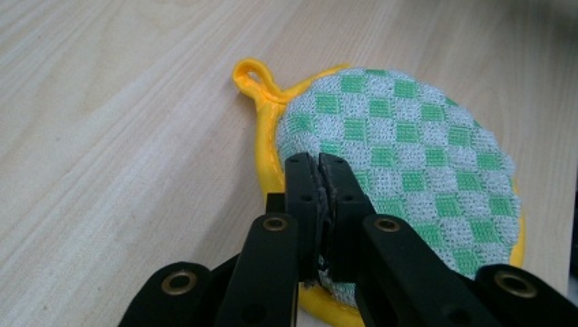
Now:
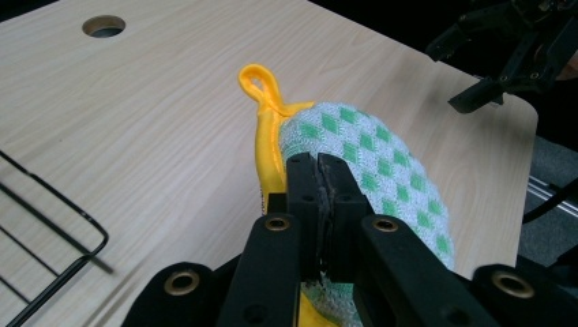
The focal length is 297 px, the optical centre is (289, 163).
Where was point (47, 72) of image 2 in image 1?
out of view
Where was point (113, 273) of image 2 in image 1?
out of view
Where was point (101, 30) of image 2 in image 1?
out of view
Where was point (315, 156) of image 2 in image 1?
moved
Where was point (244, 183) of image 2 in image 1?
[54, 160]
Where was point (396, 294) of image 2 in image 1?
on the gripper
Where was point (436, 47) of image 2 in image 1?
moved
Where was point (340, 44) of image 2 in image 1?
out of view
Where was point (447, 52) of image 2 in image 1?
moved
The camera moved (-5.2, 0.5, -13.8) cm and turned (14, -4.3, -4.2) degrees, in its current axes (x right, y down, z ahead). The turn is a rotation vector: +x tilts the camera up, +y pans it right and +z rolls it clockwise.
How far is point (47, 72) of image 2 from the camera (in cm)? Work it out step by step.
Same point in image 1: out of view, so can't triangulate
Depth by eye ≈ 31.6 cm
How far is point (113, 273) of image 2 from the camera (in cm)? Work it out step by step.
Same point in image 1: out of view, so can't triangulate
Depth by eye ≈ 21.5 cm
